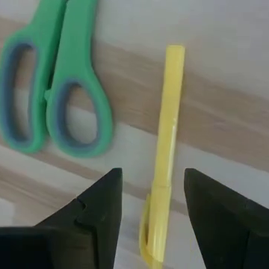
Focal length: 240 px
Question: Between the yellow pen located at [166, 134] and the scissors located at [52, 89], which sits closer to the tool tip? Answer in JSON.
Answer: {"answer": "yellow pen"}

